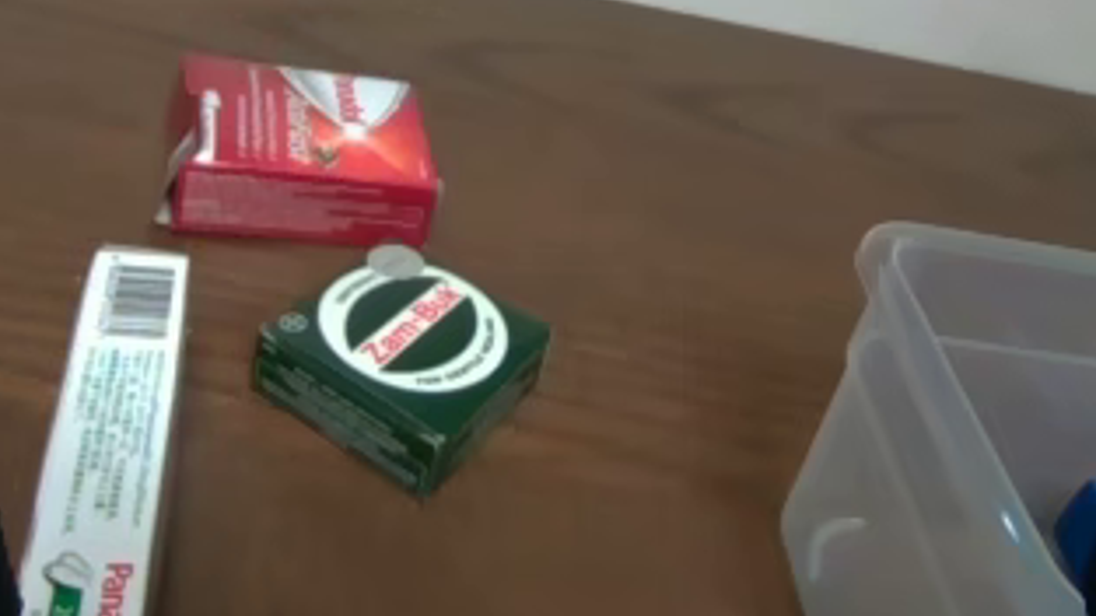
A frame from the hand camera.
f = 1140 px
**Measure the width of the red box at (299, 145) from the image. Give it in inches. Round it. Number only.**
3

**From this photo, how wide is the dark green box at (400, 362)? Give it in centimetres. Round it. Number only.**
6

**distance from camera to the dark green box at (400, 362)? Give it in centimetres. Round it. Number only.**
32

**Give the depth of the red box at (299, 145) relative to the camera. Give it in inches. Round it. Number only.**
15

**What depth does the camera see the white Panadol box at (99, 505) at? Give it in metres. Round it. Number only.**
0.23

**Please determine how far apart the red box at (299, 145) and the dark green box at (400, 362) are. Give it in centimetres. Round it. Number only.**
10

